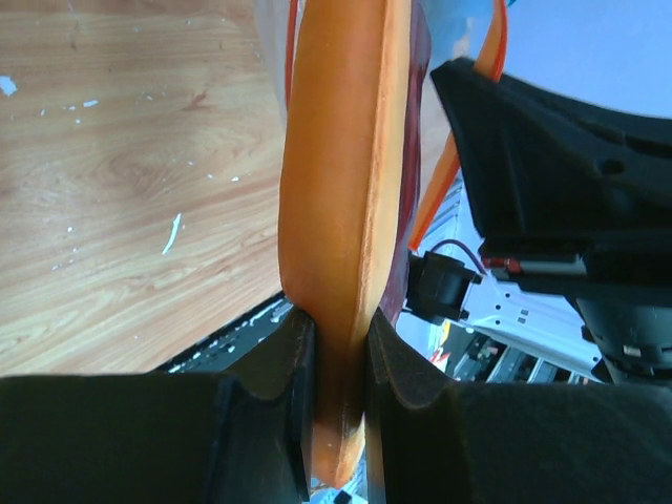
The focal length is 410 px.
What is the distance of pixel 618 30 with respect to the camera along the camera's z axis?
0.57m

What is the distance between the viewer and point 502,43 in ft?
0.51

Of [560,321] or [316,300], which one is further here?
[560,321]

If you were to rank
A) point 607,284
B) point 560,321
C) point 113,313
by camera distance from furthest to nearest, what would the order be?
point 560,321 → point 113,313 → point 607,284

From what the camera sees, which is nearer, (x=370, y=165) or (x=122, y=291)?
(x=370, y=165)

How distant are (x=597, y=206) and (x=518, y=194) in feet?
0.10

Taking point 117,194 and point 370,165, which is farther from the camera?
point 117,194

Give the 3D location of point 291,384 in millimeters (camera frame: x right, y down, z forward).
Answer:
(-9, 23, 73)

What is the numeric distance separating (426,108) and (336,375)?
1.809 ft

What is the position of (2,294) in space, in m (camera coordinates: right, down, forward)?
(-0.198, 0.023, 0.236)

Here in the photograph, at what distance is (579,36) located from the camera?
1.952 ft

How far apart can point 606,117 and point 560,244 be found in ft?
0.17

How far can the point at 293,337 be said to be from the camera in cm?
10.2

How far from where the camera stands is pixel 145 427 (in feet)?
0.10

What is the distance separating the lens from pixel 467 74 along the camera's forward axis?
0.17 m

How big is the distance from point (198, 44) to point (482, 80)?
21.4cm

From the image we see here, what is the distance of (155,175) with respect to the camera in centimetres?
29.1

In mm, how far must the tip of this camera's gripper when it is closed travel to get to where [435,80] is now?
107

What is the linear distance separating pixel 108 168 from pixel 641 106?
2.243 feet

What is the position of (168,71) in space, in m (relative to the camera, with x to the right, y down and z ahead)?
(-0.118, -0.124, 0.274)

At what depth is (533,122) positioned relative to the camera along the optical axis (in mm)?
156

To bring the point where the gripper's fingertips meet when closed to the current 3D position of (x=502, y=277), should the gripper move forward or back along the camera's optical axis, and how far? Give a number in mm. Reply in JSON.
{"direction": "forward", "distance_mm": 41}

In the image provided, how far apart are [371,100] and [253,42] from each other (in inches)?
10.51

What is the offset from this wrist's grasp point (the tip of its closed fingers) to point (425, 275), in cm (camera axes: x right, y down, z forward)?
(10.7, 0.7, 37.6)

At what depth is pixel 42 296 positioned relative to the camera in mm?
254

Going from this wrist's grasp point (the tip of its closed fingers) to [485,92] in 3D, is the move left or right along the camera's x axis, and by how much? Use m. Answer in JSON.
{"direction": "right", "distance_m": 0.058}

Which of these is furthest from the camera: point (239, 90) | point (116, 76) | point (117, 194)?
point (239, 90)
